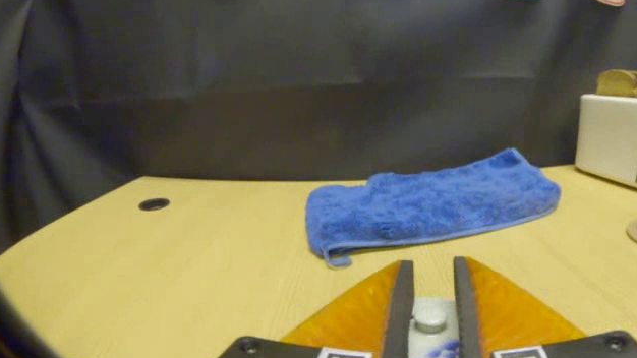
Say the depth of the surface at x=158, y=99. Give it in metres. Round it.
0.58
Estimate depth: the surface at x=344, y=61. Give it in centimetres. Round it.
51
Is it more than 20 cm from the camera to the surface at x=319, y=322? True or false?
false
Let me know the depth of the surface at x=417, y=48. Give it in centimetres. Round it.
48
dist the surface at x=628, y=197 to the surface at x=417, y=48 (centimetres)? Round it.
46
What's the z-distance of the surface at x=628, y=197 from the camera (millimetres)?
324
